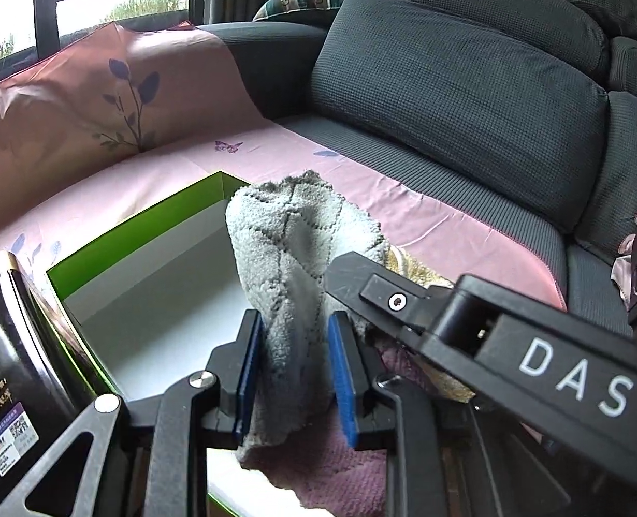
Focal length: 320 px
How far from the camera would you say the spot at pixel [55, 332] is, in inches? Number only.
4.6
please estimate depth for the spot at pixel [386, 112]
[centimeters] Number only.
56.2
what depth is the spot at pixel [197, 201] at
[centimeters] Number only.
28.2
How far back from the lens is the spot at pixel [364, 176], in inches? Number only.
18.5
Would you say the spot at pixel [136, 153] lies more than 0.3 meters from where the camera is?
Yes
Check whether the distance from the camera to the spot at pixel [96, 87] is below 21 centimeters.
No
